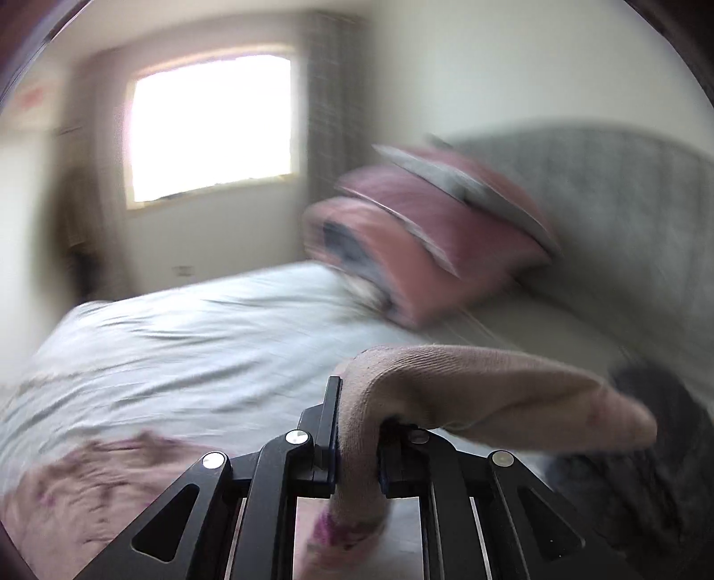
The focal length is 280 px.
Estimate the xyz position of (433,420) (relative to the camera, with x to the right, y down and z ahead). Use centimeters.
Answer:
(2.6, 3.8, 8.8)

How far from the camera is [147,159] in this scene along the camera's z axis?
4.906ft

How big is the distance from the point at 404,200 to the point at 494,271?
0.33m

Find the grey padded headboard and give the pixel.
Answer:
(616,201)

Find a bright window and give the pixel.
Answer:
(210, 125)

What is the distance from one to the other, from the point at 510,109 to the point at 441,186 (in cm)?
69.0

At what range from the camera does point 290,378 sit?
54.0 centimetres

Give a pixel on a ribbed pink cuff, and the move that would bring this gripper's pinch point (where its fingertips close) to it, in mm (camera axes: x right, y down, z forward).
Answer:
(469, 384), offset (36, -12, -43)

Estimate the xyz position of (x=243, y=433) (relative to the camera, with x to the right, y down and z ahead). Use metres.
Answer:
(-0.193, 0.202, 0.401)

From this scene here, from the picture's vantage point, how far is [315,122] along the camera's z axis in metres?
1.71

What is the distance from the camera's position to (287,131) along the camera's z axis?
185.9 cm

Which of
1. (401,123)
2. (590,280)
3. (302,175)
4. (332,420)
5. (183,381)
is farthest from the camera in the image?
(302,175)

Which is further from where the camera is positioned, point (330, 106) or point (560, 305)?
point (330, 106)

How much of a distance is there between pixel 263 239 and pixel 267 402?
6.178 feet

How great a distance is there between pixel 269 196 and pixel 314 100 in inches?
34.20

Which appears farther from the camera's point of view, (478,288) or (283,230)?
(283,230)

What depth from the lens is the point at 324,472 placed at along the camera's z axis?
65 millimetres

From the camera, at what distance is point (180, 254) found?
186.9 centimetres

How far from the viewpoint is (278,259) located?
86.30 inches

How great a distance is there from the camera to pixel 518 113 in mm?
780
